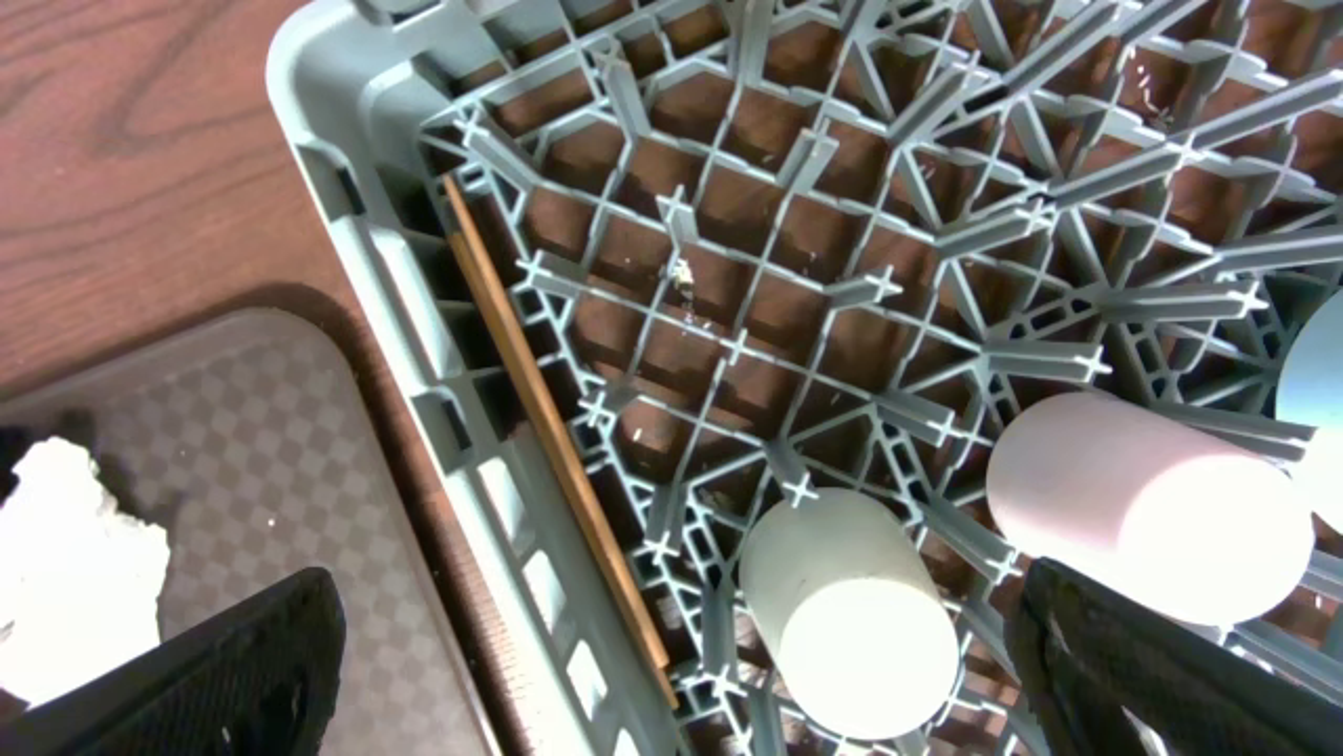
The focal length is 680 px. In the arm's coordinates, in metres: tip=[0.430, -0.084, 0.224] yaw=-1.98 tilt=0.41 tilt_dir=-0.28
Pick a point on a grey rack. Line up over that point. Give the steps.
Grey rack: at (1148, 307)
Spot straight below the gripper: (694, 441)
Error right in the image ≈ 0.185 m
Error up in the image ≈ 0.061 m
Image right, in the arm's axes = (cos(yaw), sin(yaw)) = (cos(-1.98), sin(-1.98)) = (-0.398, -0.917)
Image up, in the arm's axes = (-sin(yaw), cos(yaw)) = (0.917, -0.398)
Move = error right × image right + error up × image up = 0.185 × (-0.398, -0.917) + 0.061 × (0.917, -0.398) = (-0.018, -0.194) m
Goal = tip + move = (0.430, -0.084) + (-0.018, -0.194) = (0.412, -0.278) m
Length of the move = √((-0.018)² + (-0.194)²) = 0.195 m
Lined up to begin with (within 0.02 m)? 0.195 ≥ 0.02, so no
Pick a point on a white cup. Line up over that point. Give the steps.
White cup: at (836, 584)
Spot straight below the gripper: (694, 441)
Error right in the image ≈ 0.048 m
Error up in the image ≈ -0.036 m
Image right, in the arm's axes = (cos(yaw), sin(yaw)) = (cos(-1.98), sin(-1.98)) = (-0.398, -0.917)
Image up, in the arm's axes = (-sin(yaw), cos(yaw)) = (0.917, -0.398)
Move = error right × image right + error up × image up = 0.048 × (-0.398, -0.917) + (-0.036) × (0.917, -0.398) = (-0.052, -0.030) m
Goal = tip + move = (0.430, -0.084) + (-0.052, -0.030) = (0.378, -0.114) m
Length of the move = √((-0.052)² + (-0.030)²) = 0.060 m
Lined up to begin with (within 0.02 m)? 0.060 ≥ 0.02, so no
